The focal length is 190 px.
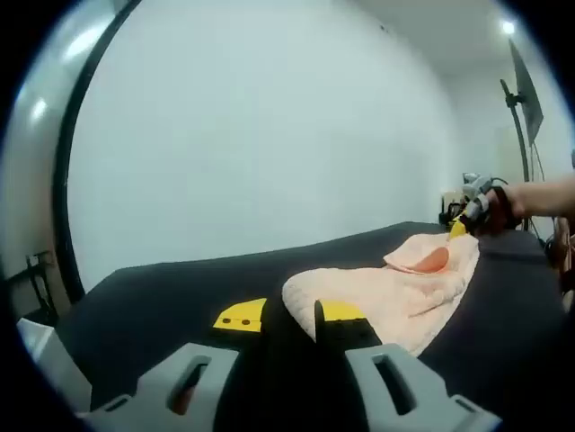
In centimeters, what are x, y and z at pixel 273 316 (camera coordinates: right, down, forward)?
(-2.2, 11.7, 20.3)

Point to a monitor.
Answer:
(526,81)

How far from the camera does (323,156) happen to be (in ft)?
1.984

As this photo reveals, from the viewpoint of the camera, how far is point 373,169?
70.7 centimetres

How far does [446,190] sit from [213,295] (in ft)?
4.953

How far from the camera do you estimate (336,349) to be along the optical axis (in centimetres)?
6.1

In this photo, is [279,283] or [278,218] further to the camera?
[278,218]

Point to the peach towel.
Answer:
[395,288]

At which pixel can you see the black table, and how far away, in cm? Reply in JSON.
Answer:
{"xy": [180, 288], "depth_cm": 27.2}

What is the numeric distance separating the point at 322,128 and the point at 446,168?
1157 millimetres

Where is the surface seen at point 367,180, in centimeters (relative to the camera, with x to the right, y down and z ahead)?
(29.7, -14.5, 69.8)

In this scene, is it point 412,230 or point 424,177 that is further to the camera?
point 424,177

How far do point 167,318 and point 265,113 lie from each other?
1.817 feet

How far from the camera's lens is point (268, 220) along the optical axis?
54.3 centimetres

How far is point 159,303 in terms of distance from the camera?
210 mm

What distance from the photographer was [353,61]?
632 mm

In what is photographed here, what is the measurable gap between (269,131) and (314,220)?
31.2cm

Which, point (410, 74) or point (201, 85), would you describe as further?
point (410, 74)

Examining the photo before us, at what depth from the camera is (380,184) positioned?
0.731 metres

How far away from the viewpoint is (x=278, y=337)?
0.162m
